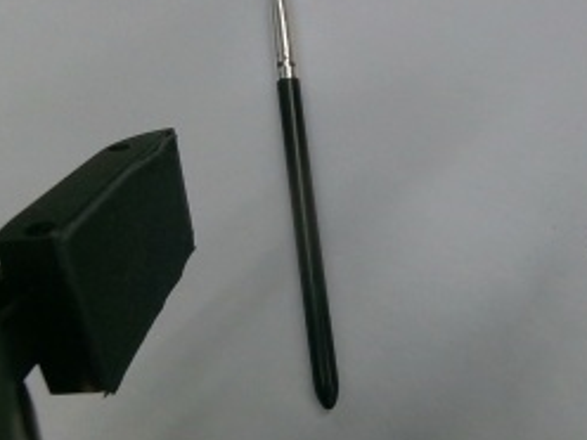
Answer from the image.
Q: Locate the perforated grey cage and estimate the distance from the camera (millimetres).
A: No perforated grey cage in view, so I can't say.
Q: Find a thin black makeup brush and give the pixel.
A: (306, 218)
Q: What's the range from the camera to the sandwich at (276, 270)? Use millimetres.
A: I don't see the sandwich anywhere in the frame.
